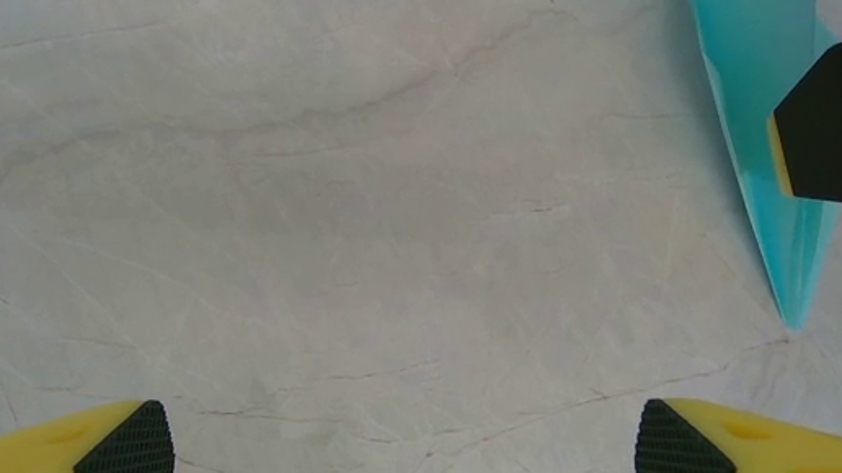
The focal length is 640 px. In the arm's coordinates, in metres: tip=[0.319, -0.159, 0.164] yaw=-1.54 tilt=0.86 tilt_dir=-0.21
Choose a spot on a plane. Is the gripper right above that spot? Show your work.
Plane: pixel (757, 43)
Spot straight below the gripper: (291, 440)
Gap right in the picture ≈ 0.216 m
Gap up in the picture ≈ 0.180 m
Picture right, in the arm's axes = (cos(yaw), sin(yaw)) = (cos(-1.54), sin(-1.54)) = (0.031, -1.000)
Picture up, in the arm's axes = (-sin(yaw), cos(yaw)) = (1.000, 0.031)
Move = gap right × picture right + gap up × picture up = 0.216 × (0.031, -1.000) + 0.180 × (1.000, 0.031) = (0.187, -0.210) m
New position = tip + move = (0.319, -0.159) + (0.187, -0.210) = (0.506, -0.369) m
Distance to move = √(0.187² + (-0.210)²) = 0.281 m
Lined up (within 0.02 m)? 0.281 ≥ 0.02, so no
